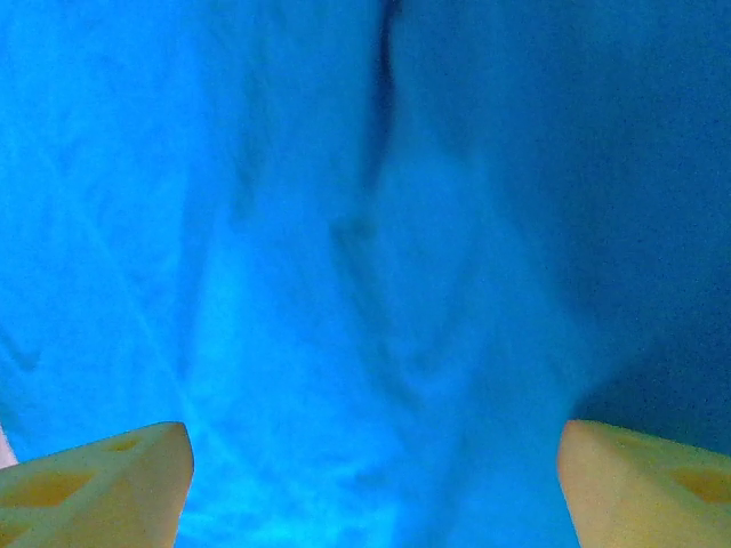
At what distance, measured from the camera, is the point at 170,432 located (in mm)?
86

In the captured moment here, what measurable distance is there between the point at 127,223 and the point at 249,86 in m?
0.101

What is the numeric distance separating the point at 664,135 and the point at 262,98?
0.372 feet

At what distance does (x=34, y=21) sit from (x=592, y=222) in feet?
0.786

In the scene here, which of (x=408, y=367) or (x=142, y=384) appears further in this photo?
(x=142, y=384)

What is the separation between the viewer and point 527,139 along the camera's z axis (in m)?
0.108

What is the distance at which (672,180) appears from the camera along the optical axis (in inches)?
3.71

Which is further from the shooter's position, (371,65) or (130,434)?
(371,65)

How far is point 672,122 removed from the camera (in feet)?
0.299

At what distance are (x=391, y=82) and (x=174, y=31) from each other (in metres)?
0.089

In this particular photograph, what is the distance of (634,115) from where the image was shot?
0.095 meters

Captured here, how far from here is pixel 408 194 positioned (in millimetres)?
129

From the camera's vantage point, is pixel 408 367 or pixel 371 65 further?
pixel 408 367

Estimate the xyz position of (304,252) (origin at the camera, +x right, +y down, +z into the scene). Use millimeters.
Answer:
(-22, -9, 155)

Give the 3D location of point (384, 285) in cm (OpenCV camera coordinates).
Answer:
(0.5, 0.2, 14.2)

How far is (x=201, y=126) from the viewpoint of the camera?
162mm

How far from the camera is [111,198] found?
0.676 feet

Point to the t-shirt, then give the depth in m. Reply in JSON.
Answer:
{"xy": [342, 230], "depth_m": 0.145}
